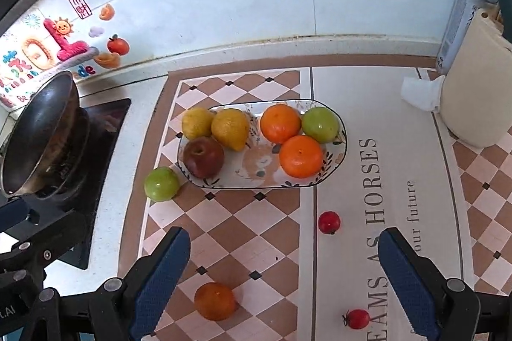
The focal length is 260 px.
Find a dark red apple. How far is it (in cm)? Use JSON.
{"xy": [203, 157], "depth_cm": 37.3}
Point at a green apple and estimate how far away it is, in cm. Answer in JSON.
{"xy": [320, 124], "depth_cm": 38.0}
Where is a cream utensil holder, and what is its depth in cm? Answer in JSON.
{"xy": [494, 91], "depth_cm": 27.9}
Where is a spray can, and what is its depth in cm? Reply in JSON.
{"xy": [462, 18], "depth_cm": 32.6}
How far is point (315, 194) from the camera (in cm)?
39.0
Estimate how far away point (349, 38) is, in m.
0.48
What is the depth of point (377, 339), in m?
0.28
